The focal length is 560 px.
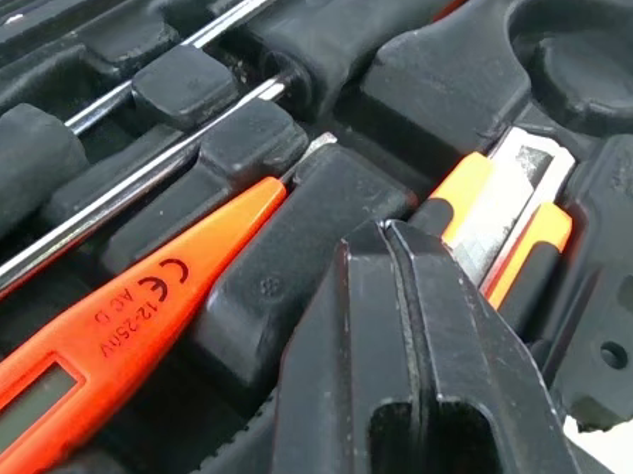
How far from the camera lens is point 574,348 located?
93mm

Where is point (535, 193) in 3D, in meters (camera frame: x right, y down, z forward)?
(0.047, -0.009, 0.117)

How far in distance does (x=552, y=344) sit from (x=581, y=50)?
0.090 metres

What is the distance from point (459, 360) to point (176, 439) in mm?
54

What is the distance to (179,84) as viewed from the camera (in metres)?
0.121

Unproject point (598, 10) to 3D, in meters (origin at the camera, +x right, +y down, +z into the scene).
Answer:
(0.076, -0.061, 0.144)

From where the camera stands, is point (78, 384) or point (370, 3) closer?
point (78, 384)

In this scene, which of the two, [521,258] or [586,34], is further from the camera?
[586,34]

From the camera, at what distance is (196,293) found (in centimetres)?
9.8

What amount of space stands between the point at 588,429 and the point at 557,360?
0.013 m

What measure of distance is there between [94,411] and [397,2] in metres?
0.115

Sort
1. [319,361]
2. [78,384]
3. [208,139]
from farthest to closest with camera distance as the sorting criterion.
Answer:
1. [208,139]
2. [78,384]
3. [319,361]

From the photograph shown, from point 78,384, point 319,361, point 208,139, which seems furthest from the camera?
point 208,139

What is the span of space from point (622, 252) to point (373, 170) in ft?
0.172

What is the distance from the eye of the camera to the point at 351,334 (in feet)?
0.213

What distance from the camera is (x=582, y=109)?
0.134 meters

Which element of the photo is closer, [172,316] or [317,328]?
[317,328]

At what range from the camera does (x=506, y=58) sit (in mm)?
133

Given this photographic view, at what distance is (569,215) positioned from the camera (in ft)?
0.379

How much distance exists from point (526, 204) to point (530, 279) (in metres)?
0.018

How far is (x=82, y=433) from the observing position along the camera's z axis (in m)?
0.086

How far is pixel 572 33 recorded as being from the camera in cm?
14.8

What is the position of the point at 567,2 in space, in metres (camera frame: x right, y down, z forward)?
(0.068, -0.064, 0.145)
